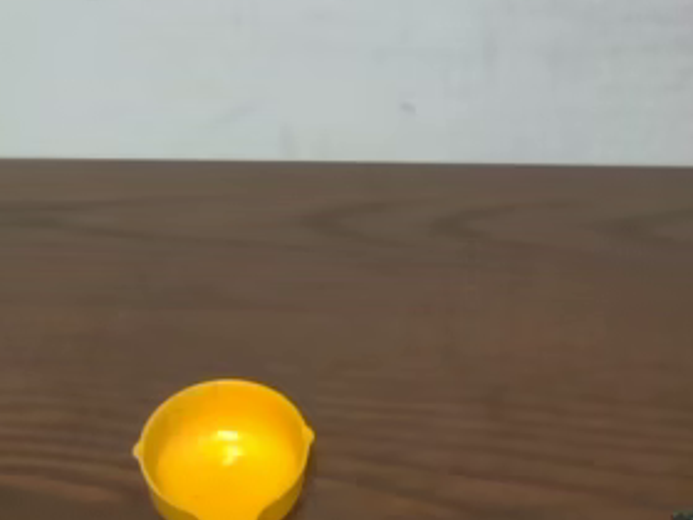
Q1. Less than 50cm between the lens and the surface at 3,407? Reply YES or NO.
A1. YES

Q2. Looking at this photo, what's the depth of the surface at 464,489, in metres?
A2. 0.322

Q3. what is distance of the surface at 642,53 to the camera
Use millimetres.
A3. 583

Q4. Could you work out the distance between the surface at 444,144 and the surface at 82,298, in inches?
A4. 11.9

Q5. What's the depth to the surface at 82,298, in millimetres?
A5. 438

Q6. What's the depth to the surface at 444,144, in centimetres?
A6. 61.6

